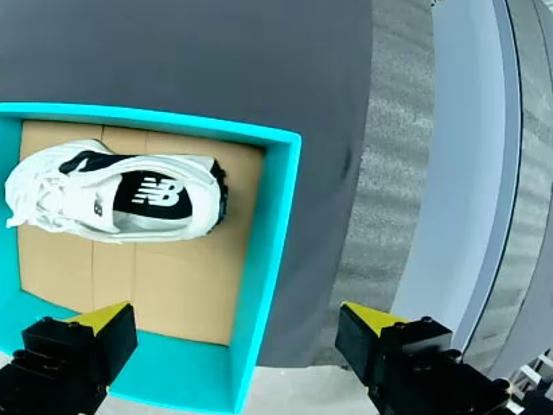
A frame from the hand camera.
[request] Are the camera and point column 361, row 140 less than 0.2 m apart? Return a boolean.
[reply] false
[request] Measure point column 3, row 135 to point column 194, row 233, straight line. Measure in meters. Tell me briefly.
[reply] About 0.307 m, straight-line.
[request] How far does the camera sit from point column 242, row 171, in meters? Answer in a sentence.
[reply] I'd estimate 0.342 m.
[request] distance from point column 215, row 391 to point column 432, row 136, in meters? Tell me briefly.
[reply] Somewhere around 0.469 m.
